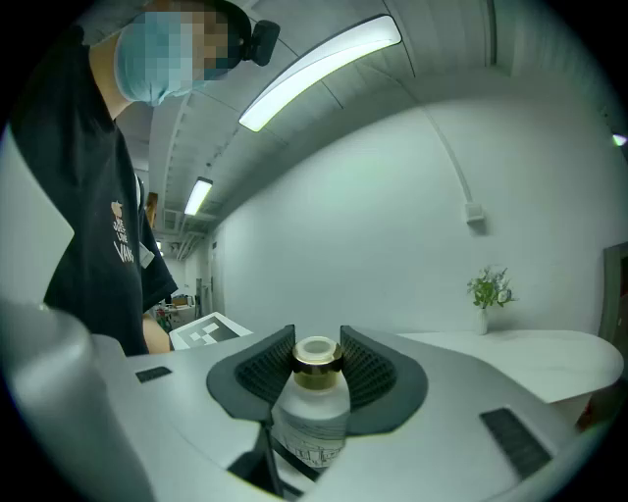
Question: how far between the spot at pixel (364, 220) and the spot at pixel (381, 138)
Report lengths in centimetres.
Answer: It's about 63.9 centimetres.

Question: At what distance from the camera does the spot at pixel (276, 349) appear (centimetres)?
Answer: The camera is 8.1 centimetres from the spot at pixel (276, 349).

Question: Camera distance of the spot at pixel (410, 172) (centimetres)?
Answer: It's about 74.9 centimetres away.

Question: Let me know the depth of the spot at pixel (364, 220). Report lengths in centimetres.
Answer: 93.1 centimetres, roughly.

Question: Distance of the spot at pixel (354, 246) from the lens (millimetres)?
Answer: It's roughly 966 millimetres from the lens.

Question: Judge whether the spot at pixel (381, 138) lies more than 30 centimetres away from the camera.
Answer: Yep

